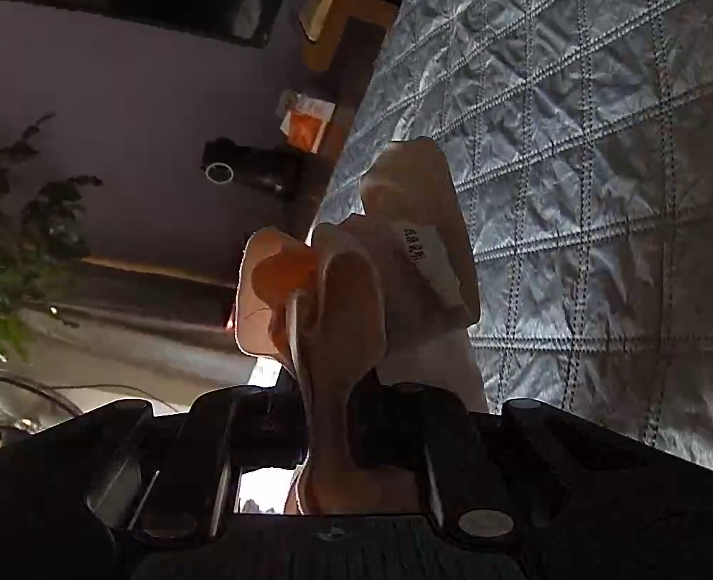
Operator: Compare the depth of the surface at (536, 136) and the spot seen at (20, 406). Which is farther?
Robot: the spot seen at (20, 406)
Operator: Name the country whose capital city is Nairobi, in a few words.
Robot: Kenya
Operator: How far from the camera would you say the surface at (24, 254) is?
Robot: 1.105 m
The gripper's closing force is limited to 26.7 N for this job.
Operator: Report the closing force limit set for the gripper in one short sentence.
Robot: The closing force limit is 26.7 N.
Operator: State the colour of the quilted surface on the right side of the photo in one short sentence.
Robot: The quilted surface is silvery grey.
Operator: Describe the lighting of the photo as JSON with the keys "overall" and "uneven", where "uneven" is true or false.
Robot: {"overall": "dim", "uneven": true}
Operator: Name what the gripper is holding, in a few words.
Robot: A pale pink fabric item
